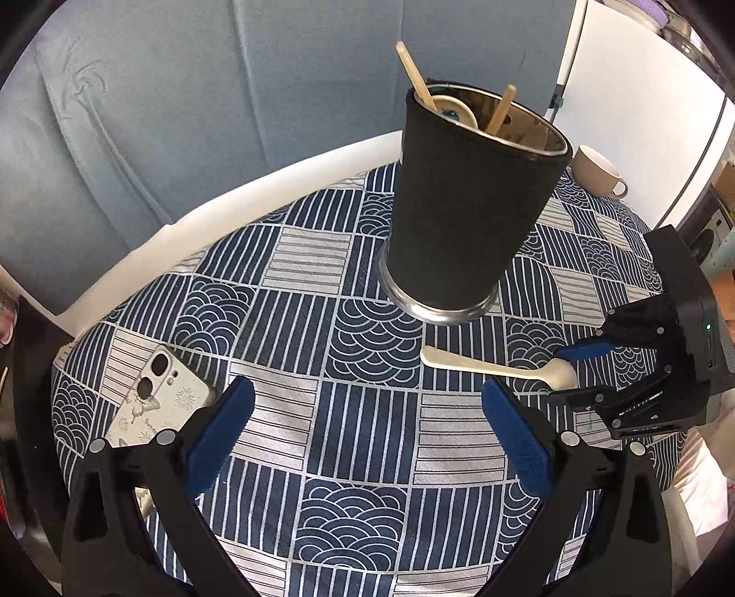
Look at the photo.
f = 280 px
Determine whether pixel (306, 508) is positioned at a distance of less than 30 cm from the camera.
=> yep
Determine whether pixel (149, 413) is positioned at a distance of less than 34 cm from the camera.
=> yep
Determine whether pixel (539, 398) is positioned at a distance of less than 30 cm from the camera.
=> yep
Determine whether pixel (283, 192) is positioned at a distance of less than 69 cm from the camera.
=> yep
